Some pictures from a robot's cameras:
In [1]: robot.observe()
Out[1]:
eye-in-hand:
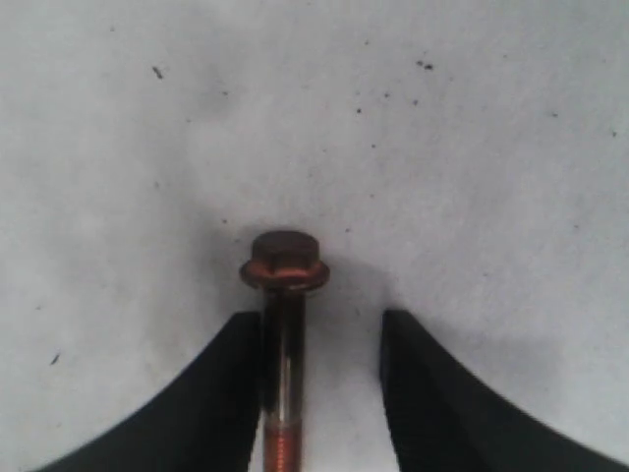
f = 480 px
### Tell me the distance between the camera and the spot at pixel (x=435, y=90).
111 millimeters

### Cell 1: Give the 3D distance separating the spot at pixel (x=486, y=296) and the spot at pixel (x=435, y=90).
51 millimeters

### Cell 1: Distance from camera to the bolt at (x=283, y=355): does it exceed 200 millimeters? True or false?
false

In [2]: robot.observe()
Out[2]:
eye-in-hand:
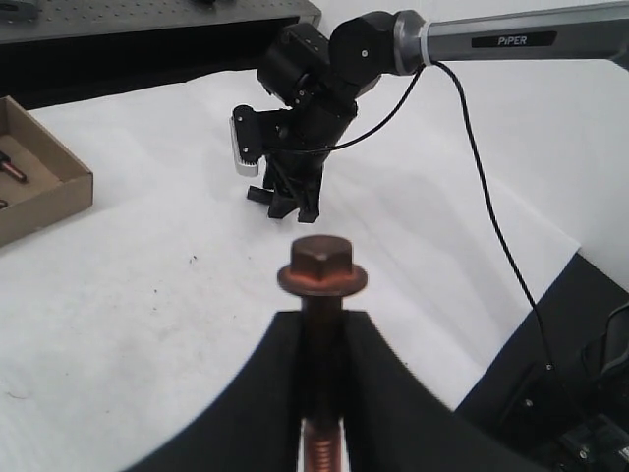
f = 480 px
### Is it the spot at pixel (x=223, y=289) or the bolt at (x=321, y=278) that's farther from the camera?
the spot at pixel (x=223, y=289)

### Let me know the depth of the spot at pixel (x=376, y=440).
67 millimeters

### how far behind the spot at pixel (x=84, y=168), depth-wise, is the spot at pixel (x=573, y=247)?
296 millimeters

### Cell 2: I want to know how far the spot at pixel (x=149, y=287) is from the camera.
488 millimeters

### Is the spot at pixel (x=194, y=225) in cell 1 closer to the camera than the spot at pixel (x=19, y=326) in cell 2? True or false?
true

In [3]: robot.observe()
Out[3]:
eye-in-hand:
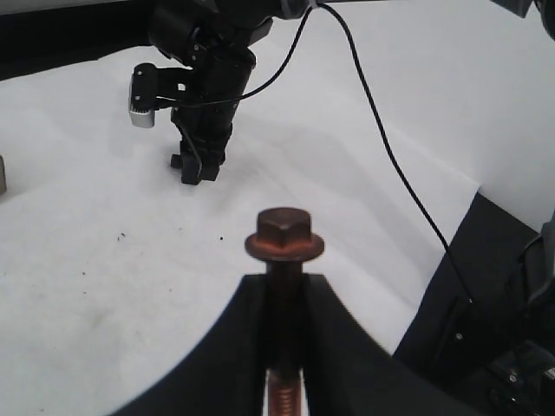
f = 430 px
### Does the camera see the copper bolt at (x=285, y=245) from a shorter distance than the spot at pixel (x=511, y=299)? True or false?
true

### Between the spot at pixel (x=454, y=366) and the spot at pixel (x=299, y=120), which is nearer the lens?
the spot at pixel (x=454, y=366)

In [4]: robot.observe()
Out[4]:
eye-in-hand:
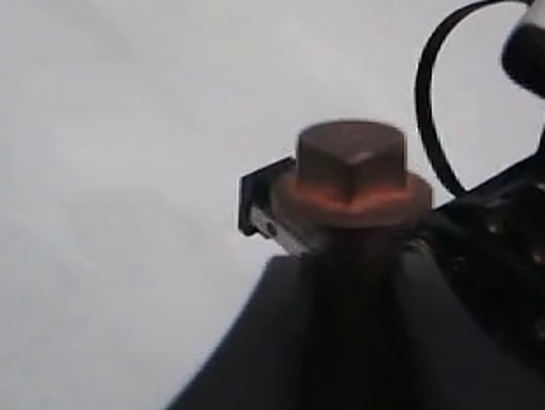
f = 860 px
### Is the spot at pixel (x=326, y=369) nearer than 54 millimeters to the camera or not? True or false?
false

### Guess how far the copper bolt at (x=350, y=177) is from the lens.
99 millimeters

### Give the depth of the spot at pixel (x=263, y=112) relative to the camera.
646 millimeters

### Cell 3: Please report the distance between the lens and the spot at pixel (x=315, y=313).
93 millimeters

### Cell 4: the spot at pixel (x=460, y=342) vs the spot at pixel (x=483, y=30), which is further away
the spot at pixel (x=483, y=30)

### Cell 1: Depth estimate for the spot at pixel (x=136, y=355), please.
127 millimeters

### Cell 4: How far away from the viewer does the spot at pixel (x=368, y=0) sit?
772 millimeters

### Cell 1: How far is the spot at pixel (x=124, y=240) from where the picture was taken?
122 millimeters

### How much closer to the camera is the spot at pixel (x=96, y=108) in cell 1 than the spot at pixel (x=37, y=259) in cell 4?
314 millimeters

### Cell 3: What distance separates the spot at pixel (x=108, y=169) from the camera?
519 millimeters

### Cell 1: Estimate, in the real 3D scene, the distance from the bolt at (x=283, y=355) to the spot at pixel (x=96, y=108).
74 millimeters

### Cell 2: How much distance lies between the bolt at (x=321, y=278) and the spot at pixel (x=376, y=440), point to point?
39 millimeters

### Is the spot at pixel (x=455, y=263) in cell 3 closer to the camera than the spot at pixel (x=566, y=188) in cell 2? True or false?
true

